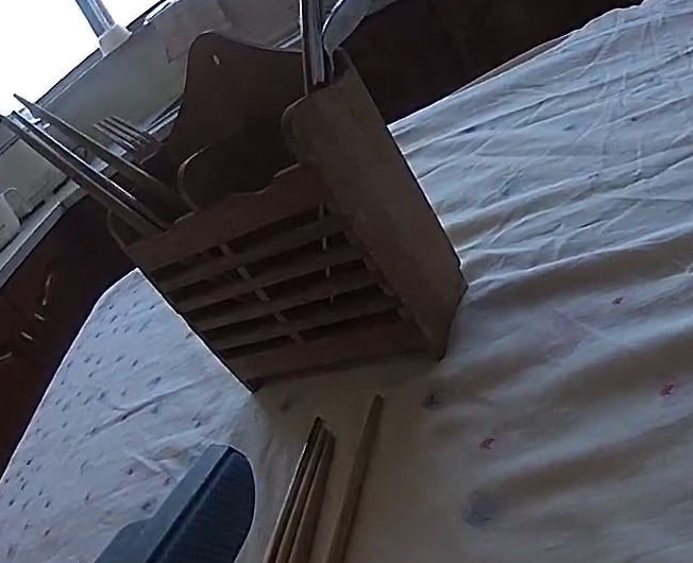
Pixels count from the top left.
Operator: i need the depth for the spot at pixel (79, 341)
A) 705 millimeters
B) 469 millimeters
Robot: A) 705 millimeters
Operator: depth check: the spot at pixel (6, 353) vs the spot at pixel (267, 458), which is farther
A) the spot at pixel (267, 458)
B) the spot at pixel (6, 353)
Robot: B) the spot at pixel (6, 353)
Operator: What's the range from the camera to the spot at pixel (518, 310)?
A) 630 millimeters
B) 308 millimeters
C) 1291 millimeters
Robot: B) 308 millimeters
Operator: Range to the spot at pixel (387, 168)?
A) 549 millimeters
B) 311 millimeters
C) 100 millimeters
D) 176 millimeters
Robot: B) 311 millimeters
Operator: I wonder if the spot at pixel (399, 18) is further away from the camera than the spot at pixel (270, 316).
A) No
B) Yes
Robot: B) Yes
Operator: Give me the direct distance from the spot at pixel (267, 458) to the spot at pixel (399, 18).
A) 1160 millimeters
B) 1650 millimeters
C) 816 millimeters
Robot: A) 1160 millimeters
Operator: Distance between the spot at pixel (270, 316) and the spot at pixel (518, 310) please
A) 129 millimeters
B) 91 millimeters
C) 182 millimeters
D) 64 millimeters
Robot: A) 129 millimeters
